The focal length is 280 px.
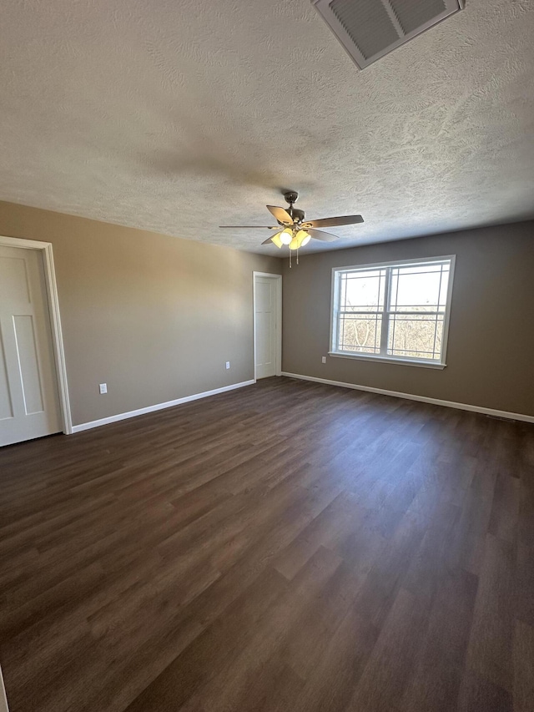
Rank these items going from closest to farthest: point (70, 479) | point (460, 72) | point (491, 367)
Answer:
point (460, 72) → point (70, 479) → point (491, 367)

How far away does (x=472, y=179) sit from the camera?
2.37 meters

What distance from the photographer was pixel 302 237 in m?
2.72

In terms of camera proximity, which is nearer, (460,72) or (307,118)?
(460,72)

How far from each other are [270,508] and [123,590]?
980mm

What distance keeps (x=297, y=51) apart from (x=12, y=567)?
3.01 meters

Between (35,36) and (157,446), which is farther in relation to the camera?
(157,446)

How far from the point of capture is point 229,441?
309cm

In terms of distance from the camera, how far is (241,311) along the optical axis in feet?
17.0

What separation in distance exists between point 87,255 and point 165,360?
1646 mm

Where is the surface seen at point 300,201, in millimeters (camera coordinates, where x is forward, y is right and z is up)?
(2861, 347, 1586)

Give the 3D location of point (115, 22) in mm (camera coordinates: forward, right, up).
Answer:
(1066, -580, 1278)

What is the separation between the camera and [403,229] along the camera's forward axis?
3.84 m

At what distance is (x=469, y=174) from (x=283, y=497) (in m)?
2.99

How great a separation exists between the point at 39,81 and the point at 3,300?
7.68 ft

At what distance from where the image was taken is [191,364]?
4504mm

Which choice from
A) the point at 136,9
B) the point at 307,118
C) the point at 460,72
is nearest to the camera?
the point at 136,9

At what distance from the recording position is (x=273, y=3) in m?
1.01

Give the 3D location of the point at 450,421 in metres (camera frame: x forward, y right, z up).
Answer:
(3.60, 2.38, -0.85)

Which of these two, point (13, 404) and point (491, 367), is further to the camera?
point (491, 367)

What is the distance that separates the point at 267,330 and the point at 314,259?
5.59ft

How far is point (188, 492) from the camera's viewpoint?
87.9 inches

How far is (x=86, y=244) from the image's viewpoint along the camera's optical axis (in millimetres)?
3268
